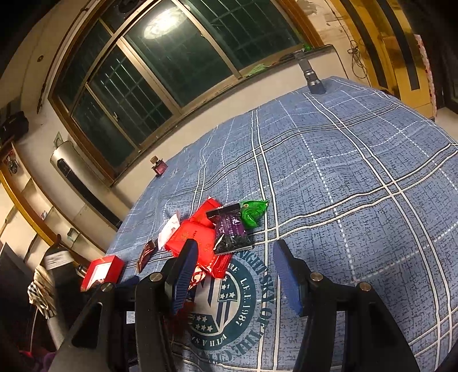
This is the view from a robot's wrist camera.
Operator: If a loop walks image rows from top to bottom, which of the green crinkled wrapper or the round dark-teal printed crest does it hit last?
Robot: the round dark-teal printed crest
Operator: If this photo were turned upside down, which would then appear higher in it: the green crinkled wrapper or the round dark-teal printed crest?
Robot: the round dark-teal printed crest
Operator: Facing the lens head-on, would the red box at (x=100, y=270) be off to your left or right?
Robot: right
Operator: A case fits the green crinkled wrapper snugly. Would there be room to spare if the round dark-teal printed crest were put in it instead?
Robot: no
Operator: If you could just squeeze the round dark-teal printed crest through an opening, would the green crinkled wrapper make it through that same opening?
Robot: yes
